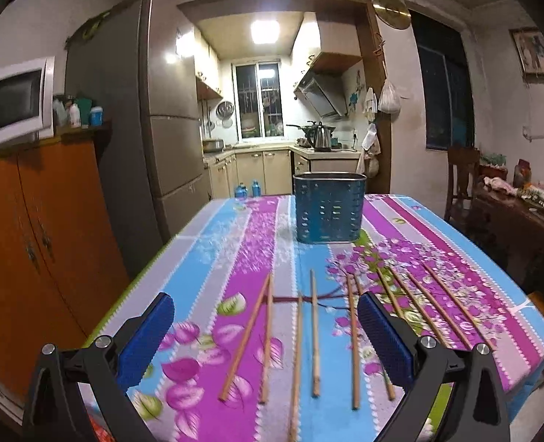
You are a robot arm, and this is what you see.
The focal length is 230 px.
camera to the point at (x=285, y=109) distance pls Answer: Roughly 338 cm from the viewpoint.
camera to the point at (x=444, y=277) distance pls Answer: Roughly 32 cm from the viewpoint.
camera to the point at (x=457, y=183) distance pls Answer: Roughly 151 cm from the viewpoint.
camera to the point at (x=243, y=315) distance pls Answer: Roughly 30 cm from the viewpoint.
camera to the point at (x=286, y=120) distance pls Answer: Roughly 342 cm from the viewpoint.
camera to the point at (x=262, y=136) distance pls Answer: Roughly 358 cm from the viewpoint.
